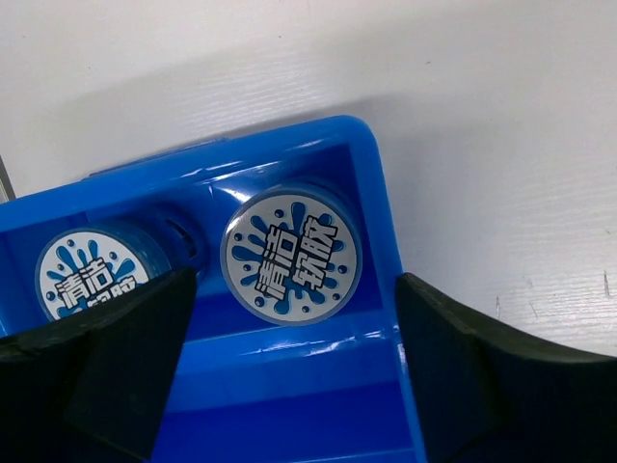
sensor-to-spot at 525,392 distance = 6.2 cm
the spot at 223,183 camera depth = 23.4 cm
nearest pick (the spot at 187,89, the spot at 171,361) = the spot at 171,361
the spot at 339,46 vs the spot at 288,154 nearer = the spot at 288,154
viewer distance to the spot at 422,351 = 11.5 cm
